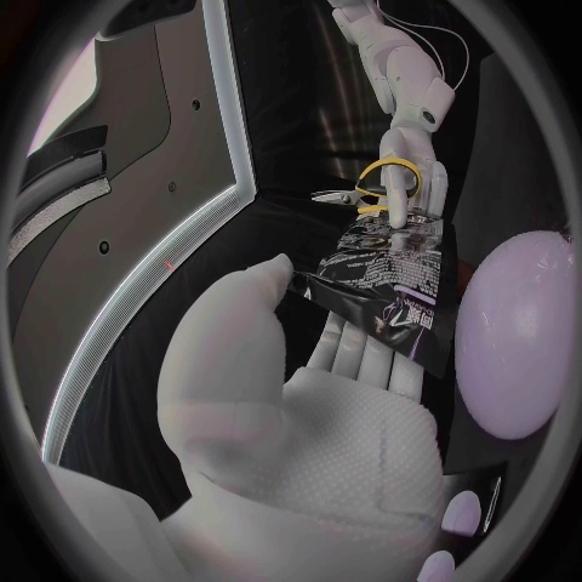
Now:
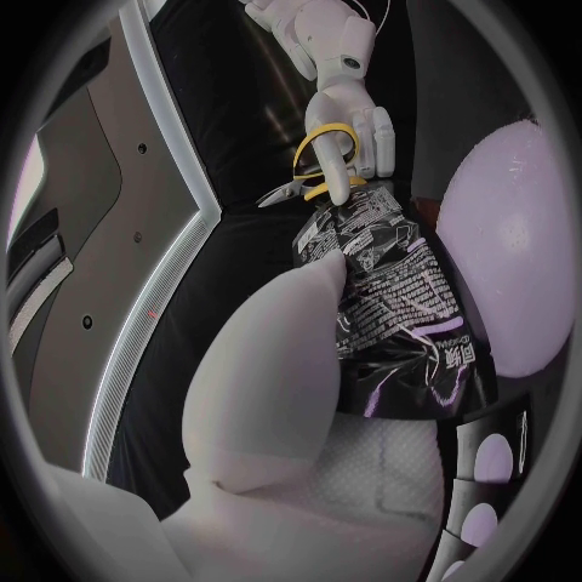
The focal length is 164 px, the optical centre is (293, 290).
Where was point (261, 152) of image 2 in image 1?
[308, 151]
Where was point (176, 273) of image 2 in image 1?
[200, 234]
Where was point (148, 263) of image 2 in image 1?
[176, 215]
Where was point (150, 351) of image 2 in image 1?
[157, 298]
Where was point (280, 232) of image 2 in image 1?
[309, 234]
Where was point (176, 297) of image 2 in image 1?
[194, 257]
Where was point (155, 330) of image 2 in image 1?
[167, 280]
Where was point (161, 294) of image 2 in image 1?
[181, 248]
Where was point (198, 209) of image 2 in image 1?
[235, 182]
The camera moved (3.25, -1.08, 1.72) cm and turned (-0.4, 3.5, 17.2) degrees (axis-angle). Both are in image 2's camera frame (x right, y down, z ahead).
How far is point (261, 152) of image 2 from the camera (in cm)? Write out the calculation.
Match in image 1: (308, 151)
Lens distortion: too large to triangulate
Depth by eye: about 113.2 cm
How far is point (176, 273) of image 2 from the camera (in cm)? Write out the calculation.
Match in image 1: (200, 234)
Lens distortion: too large to triangulate
Depth by eye: about 123.2 cm
